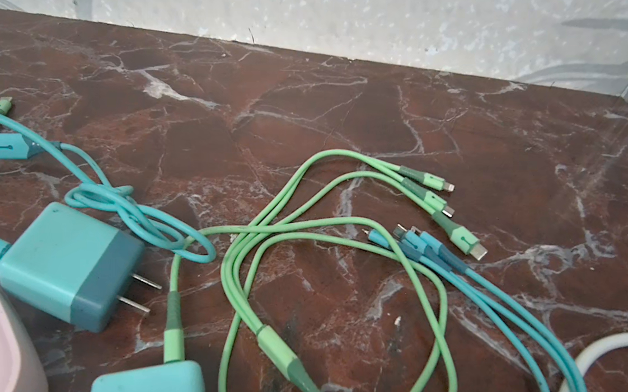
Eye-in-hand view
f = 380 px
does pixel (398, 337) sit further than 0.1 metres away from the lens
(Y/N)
Y
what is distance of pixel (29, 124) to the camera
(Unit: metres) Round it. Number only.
0.27
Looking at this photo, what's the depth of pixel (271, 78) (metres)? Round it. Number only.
0.36
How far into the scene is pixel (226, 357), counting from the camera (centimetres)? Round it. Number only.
17
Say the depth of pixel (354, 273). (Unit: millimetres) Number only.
213
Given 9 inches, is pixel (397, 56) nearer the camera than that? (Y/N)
N
